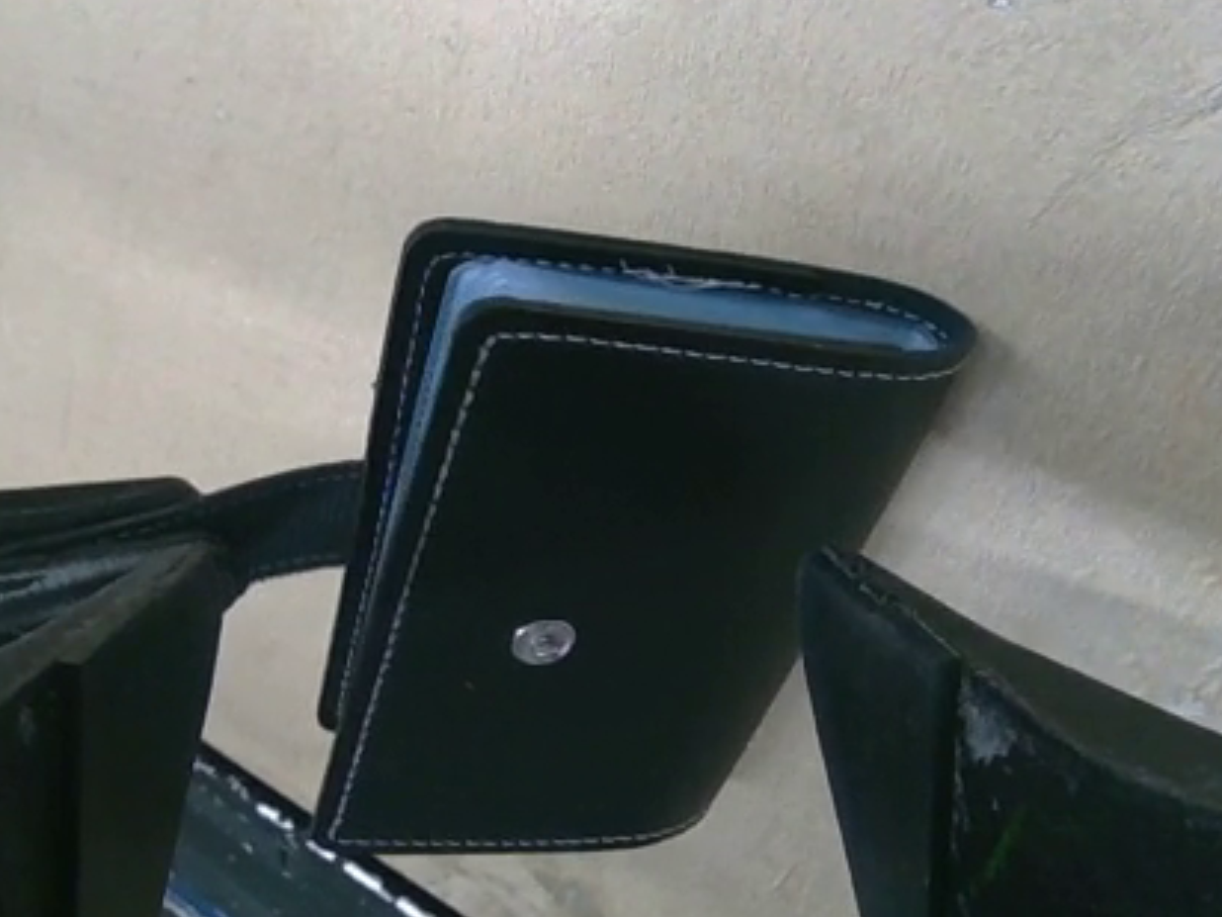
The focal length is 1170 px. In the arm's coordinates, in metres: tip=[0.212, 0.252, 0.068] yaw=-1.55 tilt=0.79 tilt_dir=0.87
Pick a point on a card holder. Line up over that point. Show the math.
Card holder: pixel (618, 437)
Spot straight below the gripper: (508, 568)
Offset right in the image ≈ 0.011 m
Offset up in the image ≈ 0.019 m
Image right, in the arm's axes = (cos(yaw), sin(yaw)) = (cos(-1.55), sin(-1.55)) = (0.021, -1.000)
Image up, in the arm's axes = (-sin(yaw), cos(yaw)) = (1.000, 0.021)
Move = offset right × image right + offset up × image up = 0.011 × (0.021, -1.000) + 0.019 × (1.000, 0.021) = (0.019, -0.011) m
Goal = tip + move = (0.212, 0.252) + (0.019, -0.011) = (0.231, 0.241) m
Length of the move = √(0.019² + (-0.011)²) = 0.022 m
Lined up before moving (within 0.02 m)? 0.022 ≥ 0.02, so no
